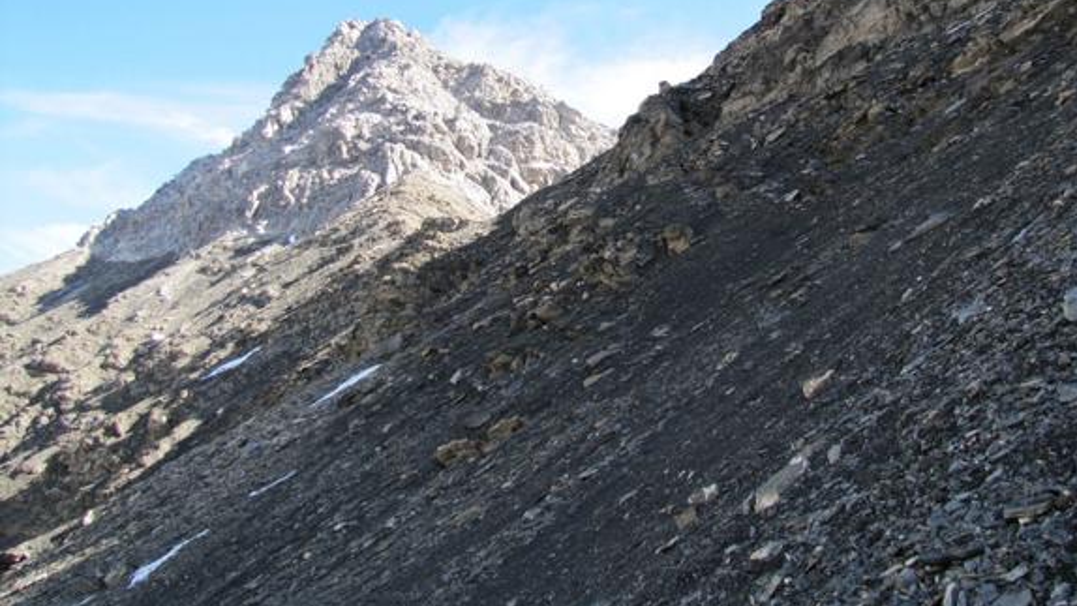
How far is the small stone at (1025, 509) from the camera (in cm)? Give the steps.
Opposite edges: (1004, 520), (1055, 498)
Actual size ≈ 37.7 cm
Size in the image = √((1055 − 1004)² + (520 − 498)²) = 56 px
Focal length ≈ 810 px
Distance from the camera = focal length × actual size / size in the image = 810 × 37.7 / 56 = 545.3 cm
